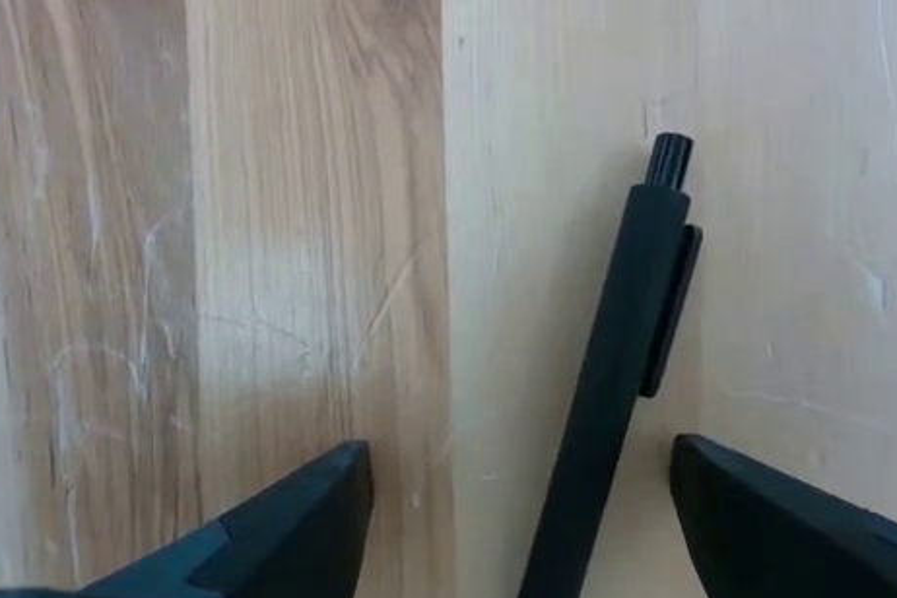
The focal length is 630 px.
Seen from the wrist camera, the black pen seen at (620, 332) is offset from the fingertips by 0.6 inches to the right.
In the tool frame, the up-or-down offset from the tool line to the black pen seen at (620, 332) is 1.0 inches up.
